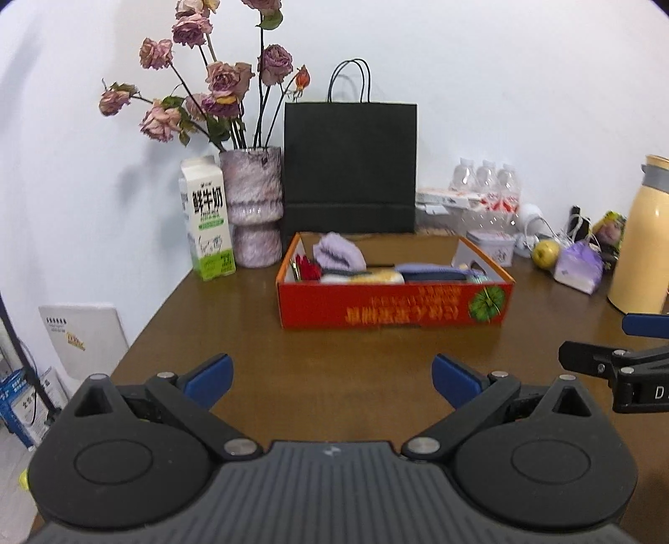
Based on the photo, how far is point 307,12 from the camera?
0.502 meters

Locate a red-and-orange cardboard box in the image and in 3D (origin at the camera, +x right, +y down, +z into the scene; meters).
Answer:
(393, 308), at (0.079, 0.038, 0.396)

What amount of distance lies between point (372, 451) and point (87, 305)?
3.464 ft

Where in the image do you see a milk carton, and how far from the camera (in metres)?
(207, 218), 0.531 metres

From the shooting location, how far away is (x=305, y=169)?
555 millimetres

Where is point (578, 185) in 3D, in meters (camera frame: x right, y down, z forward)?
(0.720, -0.272, 0.671)

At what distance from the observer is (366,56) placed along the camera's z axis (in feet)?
1.818

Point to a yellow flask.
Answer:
(642, 239)

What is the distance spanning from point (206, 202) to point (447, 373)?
0.517m

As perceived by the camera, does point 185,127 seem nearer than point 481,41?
Yes

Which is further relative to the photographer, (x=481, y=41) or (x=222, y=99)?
(x=481, y=41)

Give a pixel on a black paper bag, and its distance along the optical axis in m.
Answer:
(350, 168), 0.555 m

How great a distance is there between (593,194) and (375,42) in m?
0.771

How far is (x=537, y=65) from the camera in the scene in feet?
1.768

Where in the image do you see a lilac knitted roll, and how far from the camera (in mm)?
(338, 251), 533 mm

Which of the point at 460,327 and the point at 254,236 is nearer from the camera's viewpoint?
the point at 460,327

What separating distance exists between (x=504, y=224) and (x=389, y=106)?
1.304 feet

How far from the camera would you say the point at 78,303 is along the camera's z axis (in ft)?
2.488

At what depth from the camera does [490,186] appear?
0.647 meters

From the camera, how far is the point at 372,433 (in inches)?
10.13

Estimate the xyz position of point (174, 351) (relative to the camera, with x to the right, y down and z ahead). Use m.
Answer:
(-0.208, 0.097, 0.366)

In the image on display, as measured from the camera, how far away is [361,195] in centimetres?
57.4
